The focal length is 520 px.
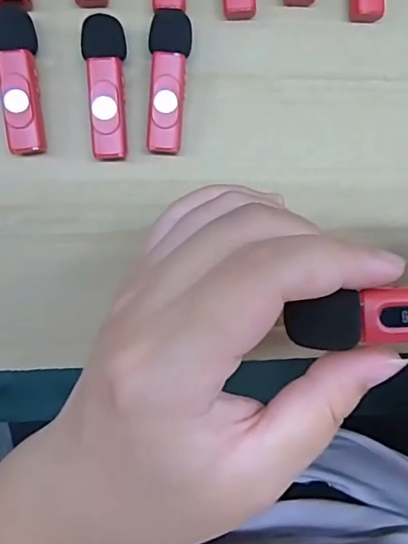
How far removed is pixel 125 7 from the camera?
0.242 metres

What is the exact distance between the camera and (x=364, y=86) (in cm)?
25.2

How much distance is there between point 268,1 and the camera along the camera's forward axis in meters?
0.245

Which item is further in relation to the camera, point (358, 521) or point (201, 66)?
point (358, 521)

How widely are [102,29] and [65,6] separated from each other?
1.27 inches

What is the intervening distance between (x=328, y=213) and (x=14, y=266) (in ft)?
0.501

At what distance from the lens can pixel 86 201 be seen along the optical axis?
249 millimetres

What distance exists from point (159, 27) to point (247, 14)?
4.3 cm

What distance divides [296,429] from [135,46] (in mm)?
188

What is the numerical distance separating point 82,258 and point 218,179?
2.96 inches

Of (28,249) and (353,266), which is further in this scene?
(28,249)

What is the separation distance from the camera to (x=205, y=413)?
5.49 inches

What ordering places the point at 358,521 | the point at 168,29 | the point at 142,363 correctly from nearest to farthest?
the point at 142,363, the point at 168,29, the point at 358,521

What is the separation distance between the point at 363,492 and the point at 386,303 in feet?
0.875

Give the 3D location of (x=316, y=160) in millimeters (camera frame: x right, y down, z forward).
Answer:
(56, -56, 253)

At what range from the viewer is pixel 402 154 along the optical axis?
0.833 ft

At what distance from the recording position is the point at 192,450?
14.1 centimetres

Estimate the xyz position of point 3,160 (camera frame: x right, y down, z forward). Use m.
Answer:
(-0.094, -0.054, 0.249)

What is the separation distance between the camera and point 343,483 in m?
0.367

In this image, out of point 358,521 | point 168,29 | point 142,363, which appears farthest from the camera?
point 358,521

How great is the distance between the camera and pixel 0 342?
259mm

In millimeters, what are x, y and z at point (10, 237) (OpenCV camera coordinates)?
(-90, -18, 251)

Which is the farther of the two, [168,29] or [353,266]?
[168,29]
